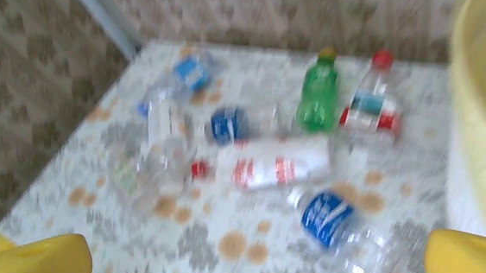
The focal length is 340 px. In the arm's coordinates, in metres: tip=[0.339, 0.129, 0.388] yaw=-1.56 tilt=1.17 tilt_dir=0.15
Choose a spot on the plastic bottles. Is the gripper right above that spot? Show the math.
Plastic bottles: pixel (273, 169)
Going straight down, the gripper lands: below the image
Gap right in the image ≈ -0.078 m
Gap up in the image ≈ 0.237 m
Image right, in the arm's axes = (cos(yaw), sin(yaw)) = (cos(-1.56), sin(-1.56)) = (0.011, -1.000)
Image up, in the arm's axes = (-sin(yaw), cos(yaw)) = (1.000, 0.011)
Move = gap right × image right + gap up × image up = -0.078 × (0.011, -1.000) + 0.237 × (1.000, 0.011) = (0.236, 0.081) m
Target = tip + move = (0.339, 0.129) + (0.236, 0.081) = (0.575, 0.210) m
Length of the move = √(0.236² + 0.081²) = 0.250 m
Lined up (within 0.02 m)? 0.250 ≥ 0.02, so no
